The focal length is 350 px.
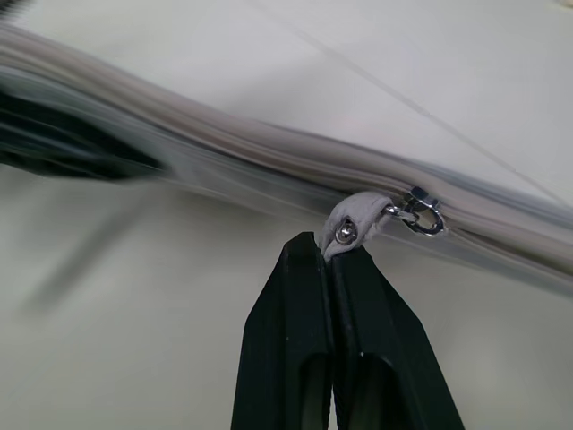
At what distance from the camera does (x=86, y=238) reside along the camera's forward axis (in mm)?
164

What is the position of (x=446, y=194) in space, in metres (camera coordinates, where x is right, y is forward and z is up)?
(0.039, 0.083, 0.005)

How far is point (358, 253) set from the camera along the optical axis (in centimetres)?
7.5

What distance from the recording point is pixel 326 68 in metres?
0.272

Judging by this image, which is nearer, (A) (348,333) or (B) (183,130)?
(A) (348,333)

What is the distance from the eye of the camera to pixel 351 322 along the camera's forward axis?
64 millimetres

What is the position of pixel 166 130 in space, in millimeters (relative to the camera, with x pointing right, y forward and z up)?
(-29, 89, 21)

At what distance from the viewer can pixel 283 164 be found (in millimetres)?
85

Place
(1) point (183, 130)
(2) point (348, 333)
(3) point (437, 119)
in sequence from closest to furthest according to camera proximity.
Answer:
(2) point (348, 333)
(1) point (183, 130)
(3) point (437, 119)

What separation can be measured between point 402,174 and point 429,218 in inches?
0.47

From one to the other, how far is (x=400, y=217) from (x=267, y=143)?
0.115ft

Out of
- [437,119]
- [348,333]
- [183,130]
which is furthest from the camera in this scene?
[437,119]

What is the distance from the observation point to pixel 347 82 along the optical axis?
263 mm

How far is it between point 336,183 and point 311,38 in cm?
25.5

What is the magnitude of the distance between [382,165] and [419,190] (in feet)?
0.033

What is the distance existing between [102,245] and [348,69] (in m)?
0.219

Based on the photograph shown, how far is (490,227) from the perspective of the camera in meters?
0.082

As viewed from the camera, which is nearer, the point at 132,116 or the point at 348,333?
the point at 348,333

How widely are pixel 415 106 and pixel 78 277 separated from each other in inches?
9.63

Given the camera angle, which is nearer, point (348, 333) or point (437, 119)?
point (348, 333)

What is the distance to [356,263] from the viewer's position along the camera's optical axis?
7.3 cm

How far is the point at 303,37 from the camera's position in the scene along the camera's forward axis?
29.6 centimetres

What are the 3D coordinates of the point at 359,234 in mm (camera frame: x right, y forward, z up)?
(17, 79, -4)
